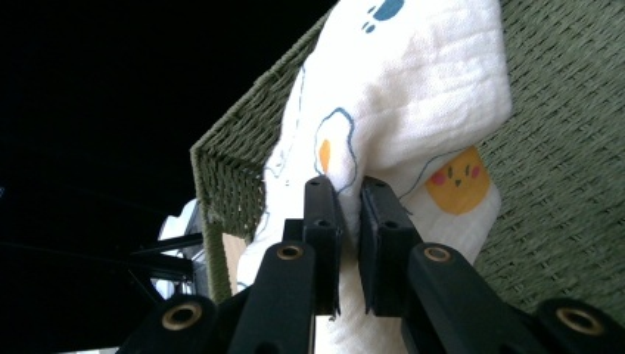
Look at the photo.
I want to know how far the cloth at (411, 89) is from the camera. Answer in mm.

89 mm

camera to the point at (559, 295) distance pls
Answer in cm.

20.2 cm

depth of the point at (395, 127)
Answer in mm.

91 mm

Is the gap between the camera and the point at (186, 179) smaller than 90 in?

Yes

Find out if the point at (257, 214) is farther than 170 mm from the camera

Yes

